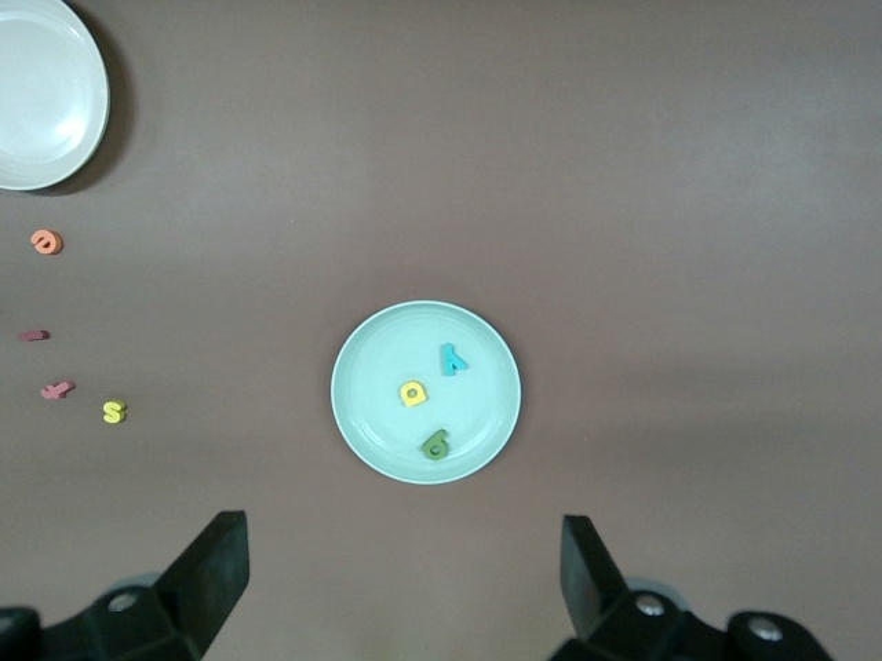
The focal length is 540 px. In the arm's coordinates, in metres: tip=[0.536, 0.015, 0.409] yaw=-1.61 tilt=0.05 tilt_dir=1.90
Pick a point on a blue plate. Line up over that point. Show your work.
Blue plate: pixel (436, 344)
Spot straight below the gripper: (447, 338)
Offset right in the image ≈ -0.012 m
Offset up in the image ≈ -0.007 m
Image right, in the arm's axes = (cos(yaw), sin(yaw)) = (cos(-1.61), sin(-1.61)) = (-0.039, -0.999)
Image up, in the arm's axes = (-sin(yaw), cos(yaw)) = (0.999, -0.039)
Move = offset right × image right + offset up × image up = -0.012 × (-0.039, -0.999) + (-0.007) × (0.999, -0.039) = (-0.007, 0.012) m
New position = tip + move = (0.536, 0.015) + (-0.007, 0.012) = (0.529, 0.027) m
Distance to move = √((-0.007)² + 0.012²) = 0.014 m
Lined up before the move (within 0.02 m)? 0.014 < 0.02, so yes
